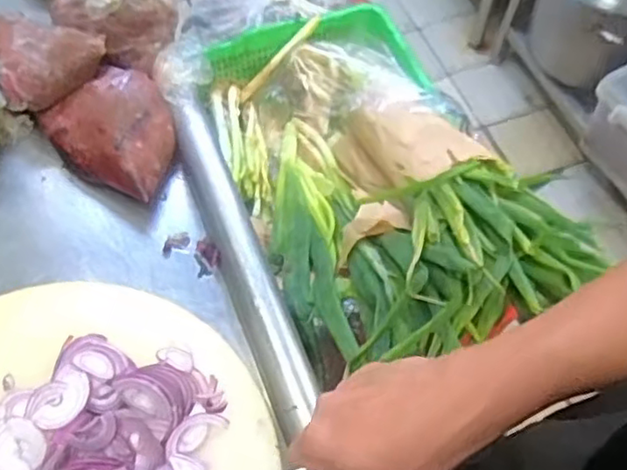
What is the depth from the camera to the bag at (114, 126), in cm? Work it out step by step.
Edges: (72, 92), (152, 201)
Physical span parallel to the image plane ≈ 15.1 cm
Apparent span = √((152 - 72)² + (201 - 92)²) = 135 px
Focal length ≈ 650 px
Depth = focal length × physical span / apparent span = 650 × 15.1 / 135 = 72.7 cm
